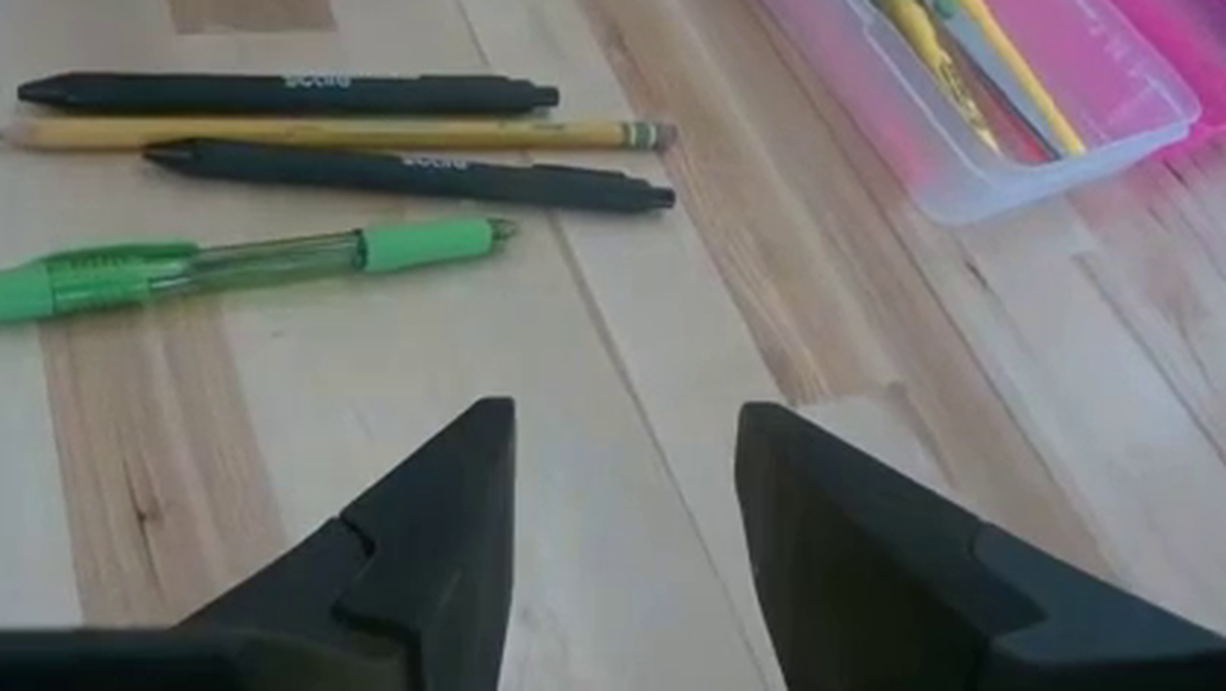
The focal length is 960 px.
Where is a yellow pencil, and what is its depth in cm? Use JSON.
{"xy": [33, 133], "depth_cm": 22.8}
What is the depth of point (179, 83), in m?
0.246
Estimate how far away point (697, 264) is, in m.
0.282
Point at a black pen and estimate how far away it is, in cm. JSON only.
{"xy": [203, 159], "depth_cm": 23.6}
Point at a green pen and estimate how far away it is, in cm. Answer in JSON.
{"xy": [118, 276], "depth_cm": 20.8}
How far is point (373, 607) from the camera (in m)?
0.061
